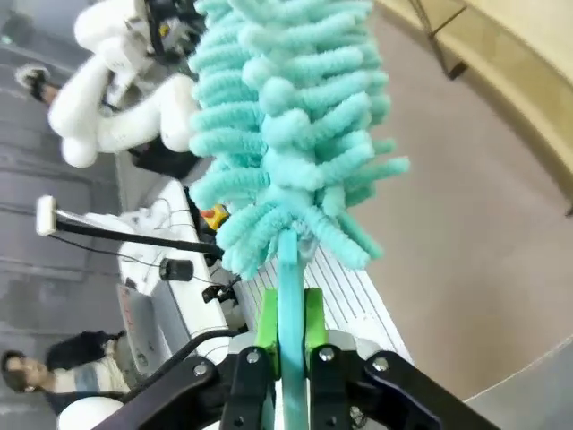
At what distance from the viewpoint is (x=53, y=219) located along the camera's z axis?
1.517 feet

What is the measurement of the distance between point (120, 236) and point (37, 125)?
415.4 cm

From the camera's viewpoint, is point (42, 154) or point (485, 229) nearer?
point (485, 229)

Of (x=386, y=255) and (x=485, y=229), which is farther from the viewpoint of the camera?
(x=386, y=255)

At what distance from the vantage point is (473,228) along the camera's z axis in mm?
568

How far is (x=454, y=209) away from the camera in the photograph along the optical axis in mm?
596

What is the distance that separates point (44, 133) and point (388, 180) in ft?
14.57

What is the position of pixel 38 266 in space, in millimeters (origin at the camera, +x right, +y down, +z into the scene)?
(-2692, 483, 2736)

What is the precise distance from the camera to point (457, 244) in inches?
22.95

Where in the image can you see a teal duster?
(286, 134)

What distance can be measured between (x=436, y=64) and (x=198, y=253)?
0.95 m

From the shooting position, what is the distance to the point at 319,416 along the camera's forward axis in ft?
0.24

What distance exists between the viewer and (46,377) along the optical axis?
119.6 centimetres

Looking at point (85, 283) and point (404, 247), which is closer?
point (404, 247)

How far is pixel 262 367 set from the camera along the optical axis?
0.09 metres

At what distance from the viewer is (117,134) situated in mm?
880

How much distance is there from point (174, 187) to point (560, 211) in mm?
1306

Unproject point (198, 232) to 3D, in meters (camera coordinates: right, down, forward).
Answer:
(-0.344, 0.042, 1.217)
